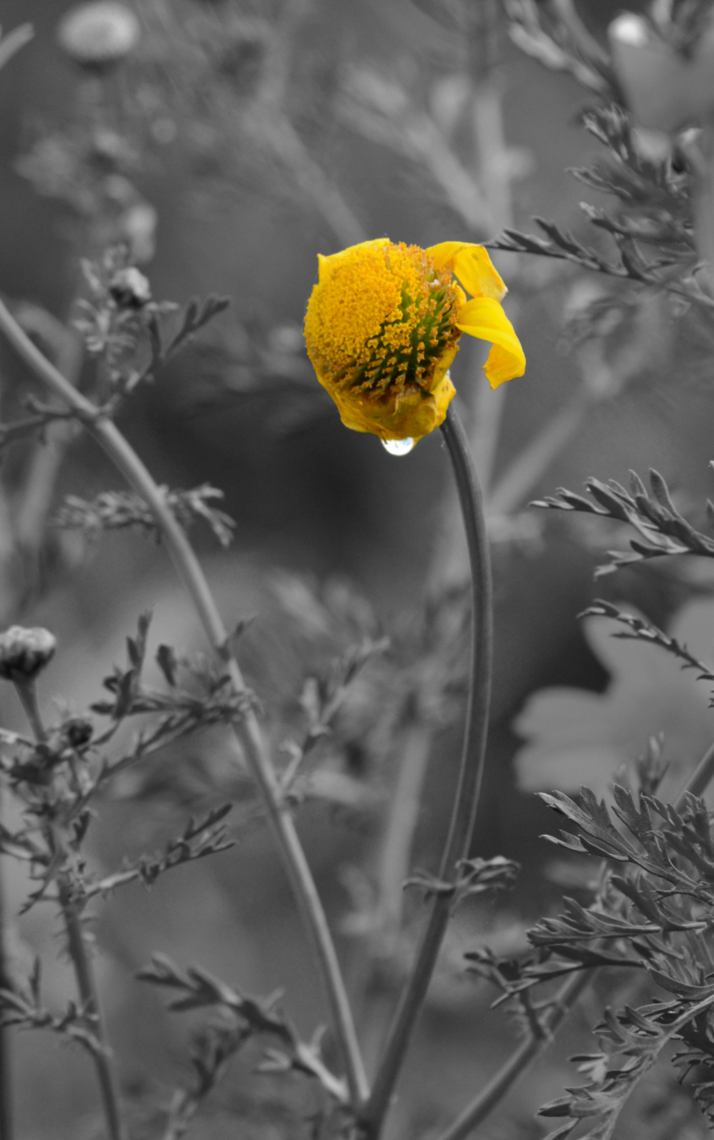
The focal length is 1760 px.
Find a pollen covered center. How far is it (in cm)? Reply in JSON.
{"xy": [381, 319], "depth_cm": 17.5}
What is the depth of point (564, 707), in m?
0.284
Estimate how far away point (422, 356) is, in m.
0.178
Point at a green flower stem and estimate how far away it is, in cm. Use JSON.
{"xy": [463, 785], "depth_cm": 19.3}
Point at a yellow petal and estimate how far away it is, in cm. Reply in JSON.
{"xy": [497, 334], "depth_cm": 17.8}
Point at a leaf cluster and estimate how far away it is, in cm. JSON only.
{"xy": [247, 1018], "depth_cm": 21.6}
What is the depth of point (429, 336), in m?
0.179
